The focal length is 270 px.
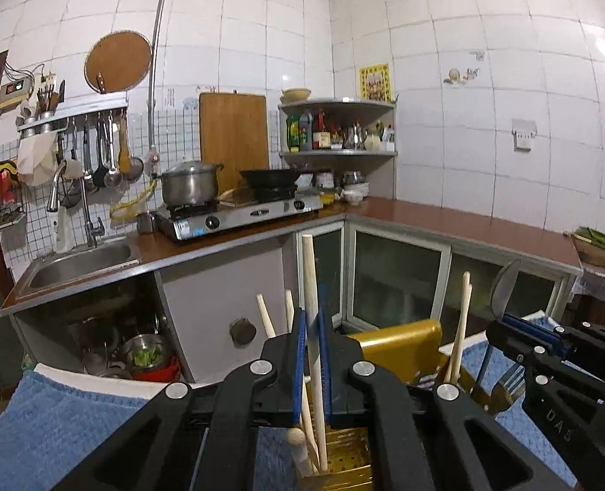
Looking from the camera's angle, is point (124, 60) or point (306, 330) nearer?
point (306, 330)

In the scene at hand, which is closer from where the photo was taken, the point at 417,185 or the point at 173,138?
the point at 173,138

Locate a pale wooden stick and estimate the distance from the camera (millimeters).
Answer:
[311, 302], 120 millimeters

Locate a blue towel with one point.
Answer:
(62, 434)

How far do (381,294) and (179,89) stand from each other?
152.0 cm

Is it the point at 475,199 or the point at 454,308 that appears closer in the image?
the point at 454,308

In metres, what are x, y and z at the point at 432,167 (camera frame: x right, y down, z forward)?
(0.782, -0.480, 1.466)

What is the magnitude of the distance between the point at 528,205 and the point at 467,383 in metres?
1.421

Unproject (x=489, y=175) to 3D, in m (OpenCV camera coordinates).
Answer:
(1.024, -0.391, 1.203)

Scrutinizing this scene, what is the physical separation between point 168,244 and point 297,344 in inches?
39.20

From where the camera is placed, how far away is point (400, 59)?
1380 millimetres

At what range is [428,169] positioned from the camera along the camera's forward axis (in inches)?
58.57

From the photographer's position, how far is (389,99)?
154.6 cm

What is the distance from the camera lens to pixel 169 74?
1.090 metres

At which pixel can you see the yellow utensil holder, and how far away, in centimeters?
(337, 473), 11.5 centimeters

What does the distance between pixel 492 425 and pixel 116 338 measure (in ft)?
4.171

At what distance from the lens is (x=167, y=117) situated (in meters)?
1.164

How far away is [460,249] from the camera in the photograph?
90.6cm

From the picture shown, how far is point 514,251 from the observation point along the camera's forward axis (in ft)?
2.443

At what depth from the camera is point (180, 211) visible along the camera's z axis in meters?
1.040
